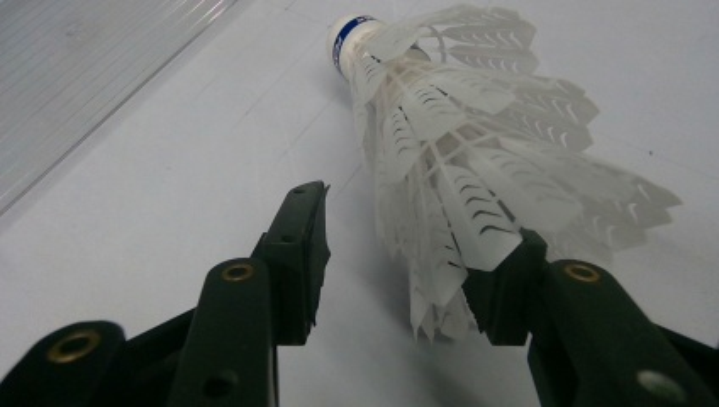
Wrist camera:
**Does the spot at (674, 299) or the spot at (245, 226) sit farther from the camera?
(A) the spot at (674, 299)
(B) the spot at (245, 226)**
B

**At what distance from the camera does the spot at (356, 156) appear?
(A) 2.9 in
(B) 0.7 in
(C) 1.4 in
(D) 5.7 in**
D

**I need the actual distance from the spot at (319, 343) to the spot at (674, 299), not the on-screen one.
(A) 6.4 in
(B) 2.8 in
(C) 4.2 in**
C

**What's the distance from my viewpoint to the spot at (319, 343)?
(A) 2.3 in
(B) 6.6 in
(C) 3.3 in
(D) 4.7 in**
D

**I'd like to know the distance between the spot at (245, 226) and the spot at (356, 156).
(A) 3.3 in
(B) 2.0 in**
B

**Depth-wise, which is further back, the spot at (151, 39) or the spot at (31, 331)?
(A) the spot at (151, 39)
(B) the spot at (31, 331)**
A

